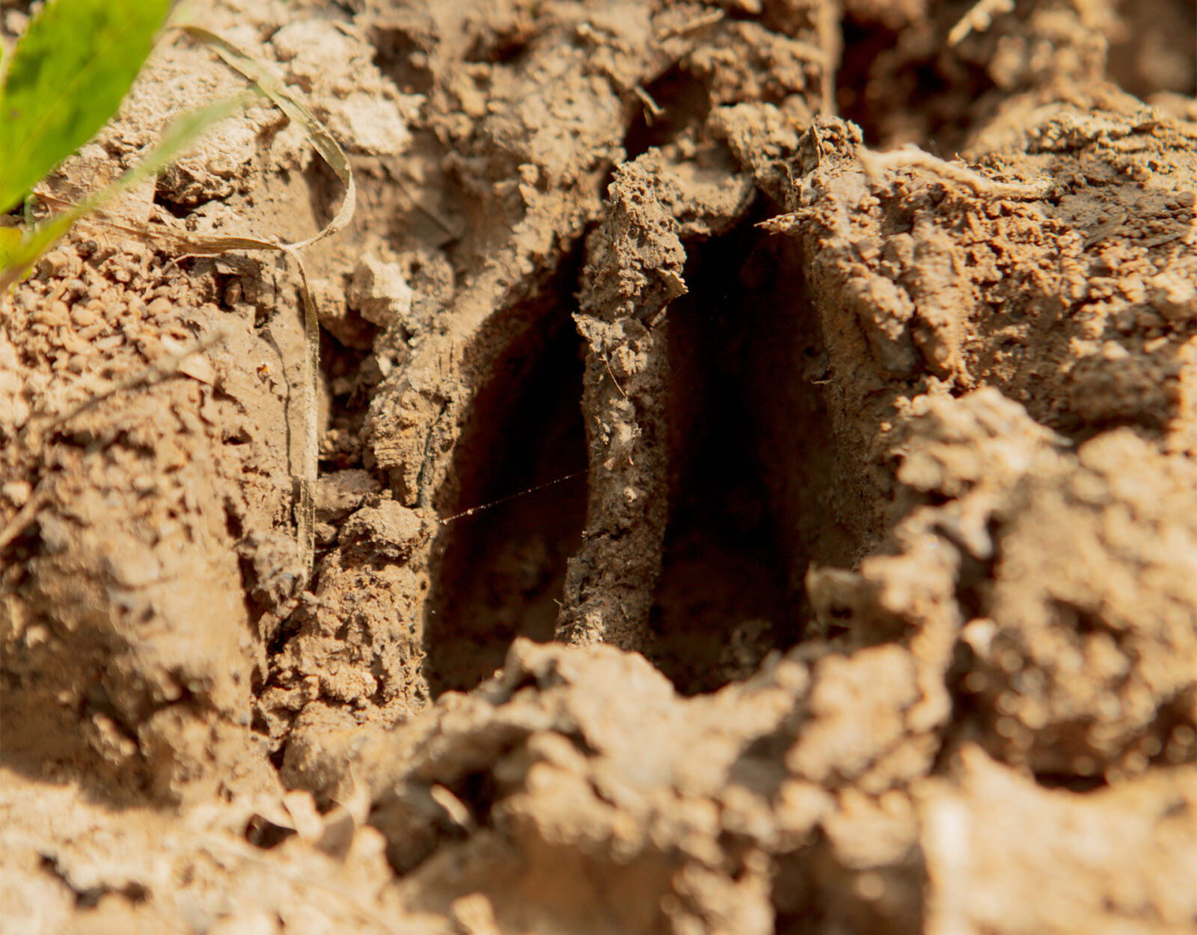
**How wide do my fingers need to spread to hold the dark crevice at column 741, row 462?**
Edge to edge, the dark crevice at column 741, row 462 spans 1.9 centimeters.

